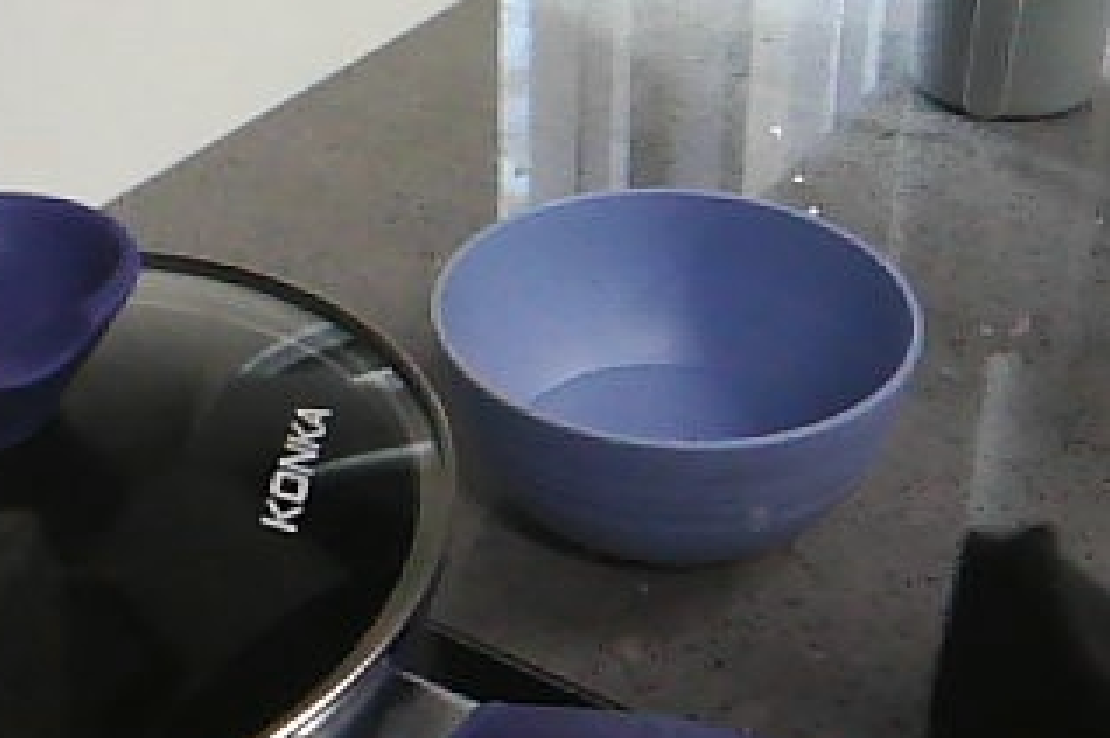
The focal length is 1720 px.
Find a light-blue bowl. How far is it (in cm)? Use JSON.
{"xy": [674, 362], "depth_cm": 59.0}
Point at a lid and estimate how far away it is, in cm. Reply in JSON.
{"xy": [239, 477], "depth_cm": 30.3}
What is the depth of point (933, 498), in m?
0.55
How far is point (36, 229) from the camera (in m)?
0.31
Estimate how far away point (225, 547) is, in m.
0.29
